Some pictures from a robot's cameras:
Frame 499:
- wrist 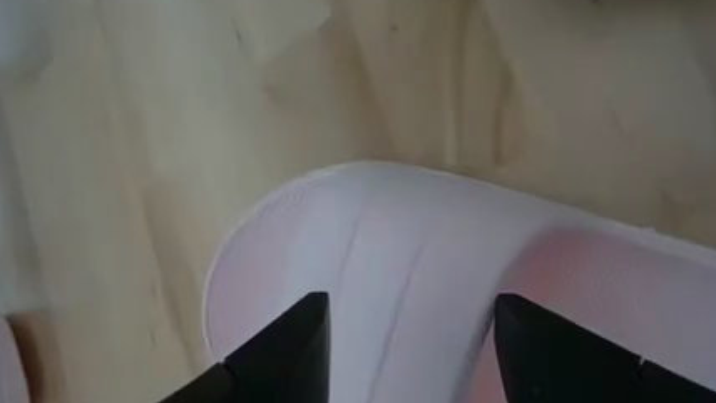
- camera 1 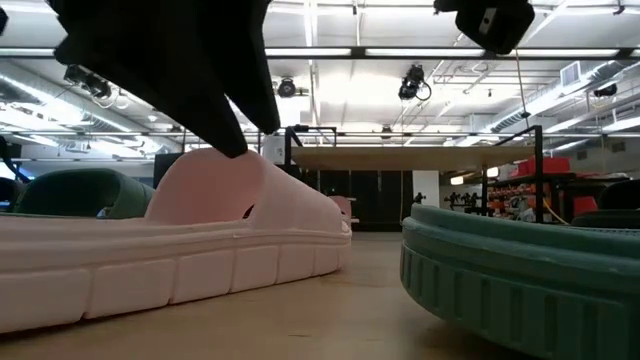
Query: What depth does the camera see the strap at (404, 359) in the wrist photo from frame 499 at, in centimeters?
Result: 13.4 cm.
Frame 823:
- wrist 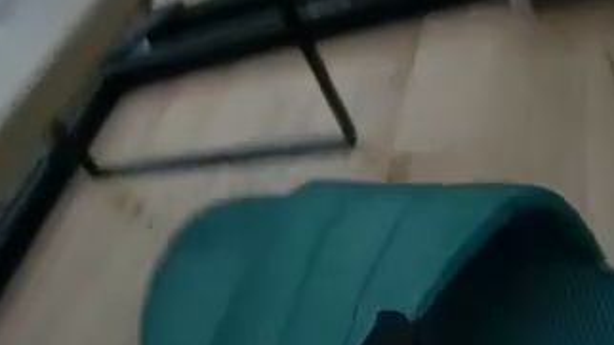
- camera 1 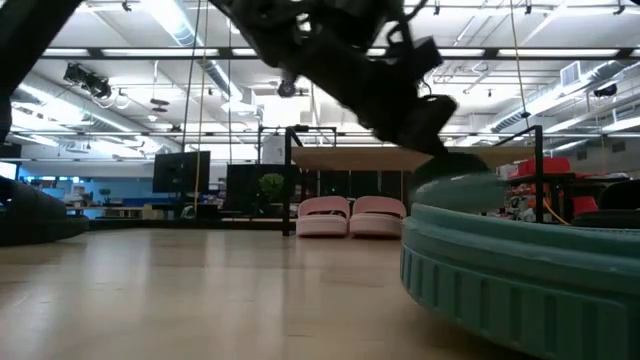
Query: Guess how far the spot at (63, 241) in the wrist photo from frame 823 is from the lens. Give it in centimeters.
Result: 39.9 cm.
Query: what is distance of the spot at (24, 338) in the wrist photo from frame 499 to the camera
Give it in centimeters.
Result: 33.7 cm.
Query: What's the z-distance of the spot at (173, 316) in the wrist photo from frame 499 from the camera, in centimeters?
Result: 25.8 cm.
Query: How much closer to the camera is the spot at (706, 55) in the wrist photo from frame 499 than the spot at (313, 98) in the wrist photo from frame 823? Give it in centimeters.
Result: 24.2 cm.
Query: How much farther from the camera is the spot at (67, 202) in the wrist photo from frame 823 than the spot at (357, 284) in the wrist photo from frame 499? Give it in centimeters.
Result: 28.6 cm.
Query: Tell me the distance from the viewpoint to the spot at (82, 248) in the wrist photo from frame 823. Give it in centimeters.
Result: 38.4 cm.
